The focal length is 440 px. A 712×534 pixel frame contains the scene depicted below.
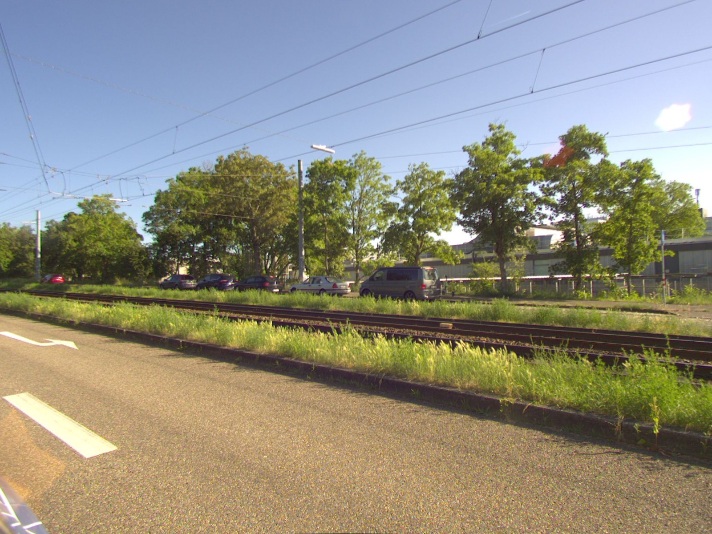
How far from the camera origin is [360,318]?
14700 mm

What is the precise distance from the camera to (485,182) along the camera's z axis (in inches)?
1079

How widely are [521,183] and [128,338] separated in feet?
70.0

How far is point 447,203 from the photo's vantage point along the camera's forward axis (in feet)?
105

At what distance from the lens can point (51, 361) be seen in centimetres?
759

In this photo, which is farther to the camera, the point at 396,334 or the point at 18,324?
the point at 18,324

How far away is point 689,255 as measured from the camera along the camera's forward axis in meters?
39.4

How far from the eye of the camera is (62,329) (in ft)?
40.3

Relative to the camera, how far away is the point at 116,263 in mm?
67466

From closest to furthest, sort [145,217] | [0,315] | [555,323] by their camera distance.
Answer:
[555,323] → [0,315] → [145,217]

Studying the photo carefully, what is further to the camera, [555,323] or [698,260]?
[698,260]

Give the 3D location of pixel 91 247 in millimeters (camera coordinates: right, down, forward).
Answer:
(-38317, -2712, 63697)

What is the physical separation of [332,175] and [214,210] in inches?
528

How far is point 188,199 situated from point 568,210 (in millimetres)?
36347

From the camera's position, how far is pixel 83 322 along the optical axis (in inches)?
485

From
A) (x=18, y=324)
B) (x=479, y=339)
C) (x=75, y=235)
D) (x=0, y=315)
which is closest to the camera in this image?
(x=479, y=339)

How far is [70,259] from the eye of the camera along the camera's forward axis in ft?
232

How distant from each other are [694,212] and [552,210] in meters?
69.5

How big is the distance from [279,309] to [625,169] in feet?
67.5

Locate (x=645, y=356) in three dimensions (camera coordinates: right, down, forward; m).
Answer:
(4.88, 1.47, 7.57)

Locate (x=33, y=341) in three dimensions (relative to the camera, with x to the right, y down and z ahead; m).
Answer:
(-7.28, 1.65, 9.91)

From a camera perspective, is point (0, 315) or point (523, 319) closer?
point (523, 319)

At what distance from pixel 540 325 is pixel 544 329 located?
0.10 meters
